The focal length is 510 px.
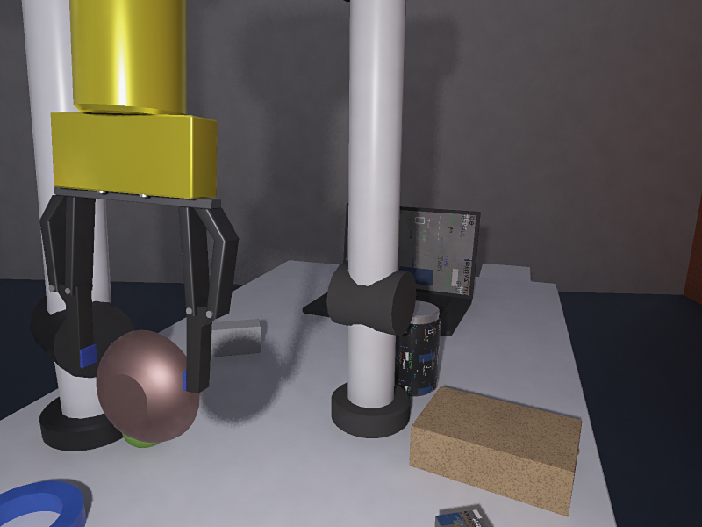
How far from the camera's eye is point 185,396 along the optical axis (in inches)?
13.90

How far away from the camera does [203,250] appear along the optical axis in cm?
33.2

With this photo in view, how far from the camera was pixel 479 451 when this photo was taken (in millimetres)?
595

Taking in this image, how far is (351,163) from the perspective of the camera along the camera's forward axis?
651mm

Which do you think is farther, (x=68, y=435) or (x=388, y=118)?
(x=68, y=435)

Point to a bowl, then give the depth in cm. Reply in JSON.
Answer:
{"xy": [146, 387], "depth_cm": 34.5}

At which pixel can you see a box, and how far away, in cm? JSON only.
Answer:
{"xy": [498, 448], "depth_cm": 58.9}

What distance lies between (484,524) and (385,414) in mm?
226

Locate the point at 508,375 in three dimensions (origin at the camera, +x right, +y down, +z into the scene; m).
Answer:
(0.277, 0.197, 0.890)

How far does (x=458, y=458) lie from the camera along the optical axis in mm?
611

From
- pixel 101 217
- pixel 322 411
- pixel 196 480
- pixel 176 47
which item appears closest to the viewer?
pixel 176 47

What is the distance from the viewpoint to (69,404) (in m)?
0.682

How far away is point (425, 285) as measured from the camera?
4.273 feet

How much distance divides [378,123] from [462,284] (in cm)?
72.4

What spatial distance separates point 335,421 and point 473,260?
2.152 ft

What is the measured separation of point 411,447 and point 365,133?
0.398m

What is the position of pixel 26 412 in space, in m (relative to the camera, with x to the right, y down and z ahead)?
(-0.490, 0.225, 0.764)

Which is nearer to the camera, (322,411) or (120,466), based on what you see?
(120,466)

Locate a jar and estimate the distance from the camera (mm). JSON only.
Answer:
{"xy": [419, 351], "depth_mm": 791}

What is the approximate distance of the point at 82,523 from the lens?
536 millimetres
